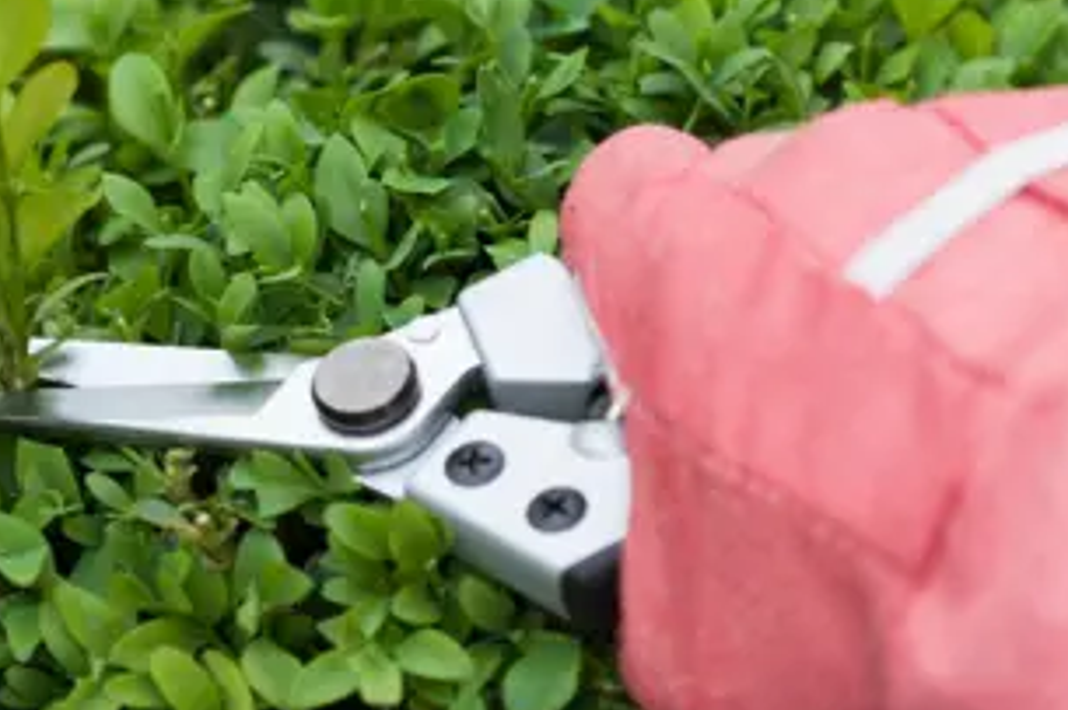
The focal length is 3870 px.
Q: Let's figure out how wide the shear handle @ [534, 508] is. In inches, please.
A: 0.9 inches.
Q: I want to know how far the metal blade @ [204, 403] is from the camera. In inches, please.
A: 19.4 inches.
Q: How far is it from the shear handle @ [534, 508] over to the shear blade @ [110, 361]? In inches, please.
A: 2.5 inches.
